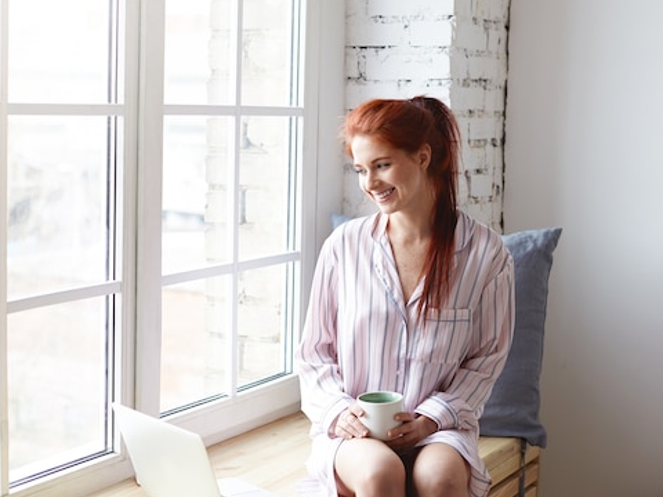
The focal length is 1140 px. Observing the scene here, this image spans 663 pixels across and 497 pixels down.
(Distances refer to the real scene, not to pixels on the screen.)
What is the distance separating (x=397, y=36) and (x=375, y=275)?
3.01 ft

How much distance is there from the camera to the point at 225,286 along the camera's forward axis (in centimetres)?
286

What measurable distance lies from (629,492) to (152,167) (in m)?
1.71

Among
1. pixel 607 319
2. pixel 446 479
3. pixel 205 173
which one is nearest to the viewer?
pixel 446 479

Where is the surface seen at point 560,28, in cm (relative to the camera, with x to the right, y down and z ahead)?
(66, -64, 329)

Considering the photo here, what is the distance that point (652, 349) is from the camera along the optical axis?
10.6 feet

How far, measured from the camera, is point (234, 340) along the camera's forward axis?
288 cm

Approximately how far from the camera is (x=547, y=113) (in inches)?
131

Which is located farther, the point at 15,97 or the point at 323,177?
the point at 323,177

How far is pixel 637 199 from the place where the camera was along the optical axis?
3.21m

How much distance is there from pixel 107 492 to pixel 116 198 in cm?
64

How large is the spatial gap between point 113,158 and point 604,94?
147 cm

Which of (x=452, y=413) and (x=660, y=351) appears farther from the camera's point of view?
(x=660, y=351)

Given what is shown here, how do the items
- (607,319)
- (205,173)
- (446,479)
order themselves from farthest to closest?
(607,319) > (205,173) > (446,479)

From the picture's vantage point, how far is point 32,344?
7.67 ft

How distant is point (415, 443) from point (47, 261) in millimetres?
846

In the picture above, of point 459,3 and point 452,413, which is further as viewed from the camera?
point 459,3

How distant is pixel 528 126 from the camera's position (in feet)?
11.0

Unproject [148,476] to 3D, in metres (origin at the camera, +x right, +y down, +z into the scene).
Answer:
(-0.38, 0.48, 2.42)

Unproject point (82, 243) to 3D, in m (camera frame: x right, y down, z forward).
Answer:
(-0.53, -0.01, 2.44)

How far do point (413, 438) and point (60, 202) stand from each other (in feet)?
2.89

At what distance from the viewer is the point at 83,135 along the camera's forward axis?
243 centimetres

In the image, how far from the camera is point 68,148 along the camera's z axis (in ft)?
7.84
